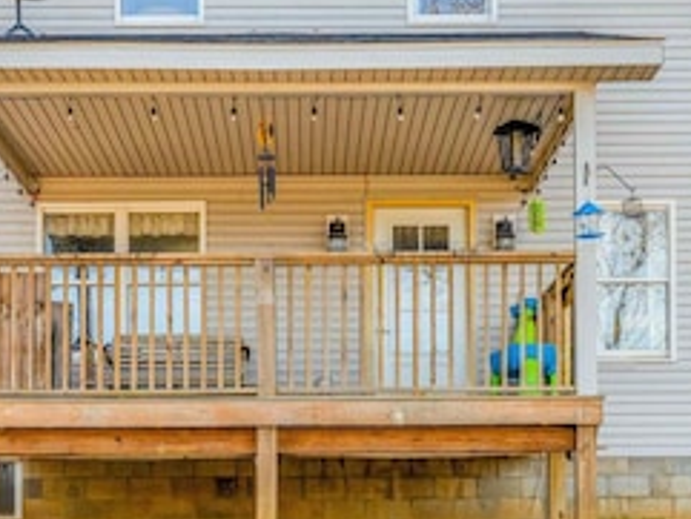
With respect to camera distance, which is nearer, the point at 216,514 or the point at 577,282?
the point at 577,282

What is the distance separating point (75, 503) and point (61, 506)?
0.13 metres

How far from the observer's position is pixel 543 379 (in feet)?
30.4

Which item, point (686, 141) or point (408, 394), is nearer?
point (408, 394)

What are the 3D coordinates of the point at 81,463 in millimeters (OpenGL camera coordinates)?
(-2396, -1843, -10958)

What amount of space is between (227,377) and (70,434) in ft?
6.36

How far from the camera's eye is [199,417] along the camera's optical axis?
345 inches

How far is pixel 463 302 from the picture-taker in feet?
35.6

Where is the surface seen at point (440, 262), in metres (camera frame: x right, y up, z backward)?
(0.68, -0.02, -8.79)

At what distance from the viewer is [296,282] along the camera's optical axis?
1121cm

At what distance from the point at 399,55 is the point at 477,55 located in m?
0.53

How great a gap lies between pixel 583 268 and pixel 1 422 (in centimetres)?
433

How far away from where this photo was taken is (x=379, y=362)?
905 cm

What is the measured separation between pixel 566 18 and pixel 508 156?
1.67m

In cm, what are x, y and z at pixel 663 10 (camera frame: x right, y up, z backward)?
(283, 222, -1086)

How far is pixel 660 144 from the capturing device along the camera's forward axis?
10838mm

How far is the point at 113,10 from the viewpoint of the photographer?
34.9 ft

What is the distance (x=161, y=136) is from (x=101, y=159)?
0.93m

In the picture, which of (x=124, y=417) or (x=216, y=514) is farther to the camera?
(x=216, y=514)

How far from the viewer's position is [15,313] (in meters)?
8.80

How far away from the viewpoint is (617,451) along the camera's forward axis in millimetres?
10815
